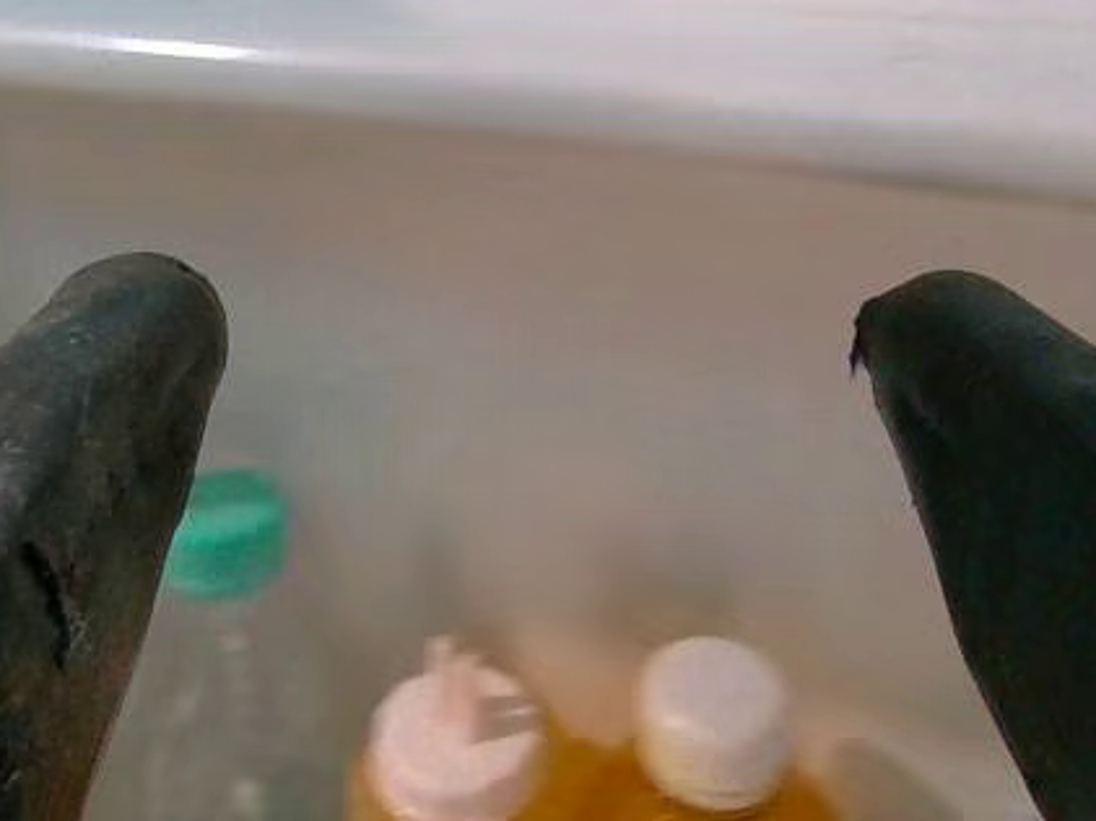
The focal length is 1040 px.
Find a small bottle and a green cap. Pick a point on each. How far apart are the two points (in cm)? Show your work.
Small bottle: at (460, 793), depth ≈ 20.8 cm
Green cap: at (232, 533), depth ≈ 21.3 cm
Offset in the image plane ≈ 7.0 cm
Depth offset = 21.3 − 20.8 = 0.5 cm
Total distance = √(offset in the image plane² + depth offset²) = √(7.0² + 0.5²) = 7.0 cm
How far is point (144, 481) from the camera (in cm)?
7.6
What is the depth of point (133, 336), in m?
0.079
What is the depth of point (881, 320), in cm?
9.6
